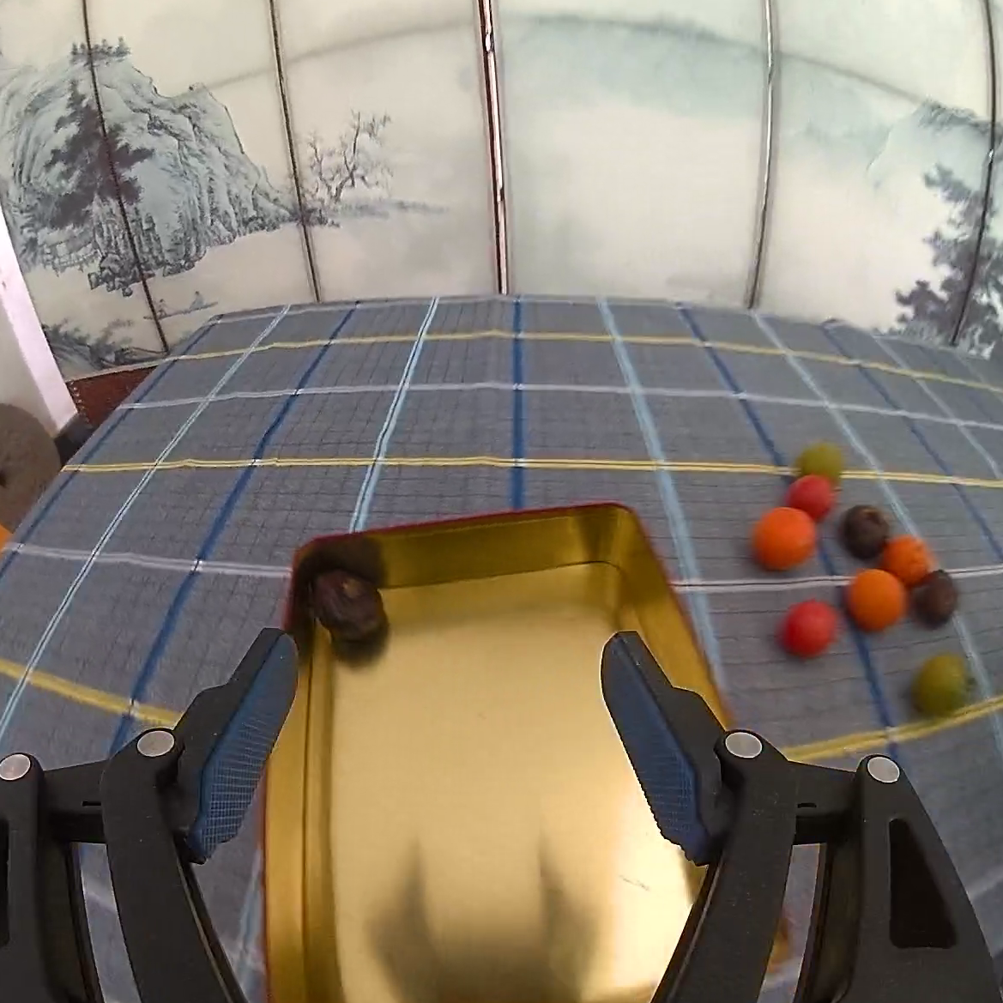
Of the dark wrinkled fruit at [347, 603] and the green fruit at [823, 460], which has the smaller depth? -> Should be the dark wrinkled fruit.
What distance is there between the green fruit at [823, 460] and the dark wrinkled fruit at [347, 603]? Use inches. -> Straight line: 13 inches.
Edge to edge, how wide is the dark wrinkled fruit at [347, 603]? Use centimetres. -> 4 centimetres or so.
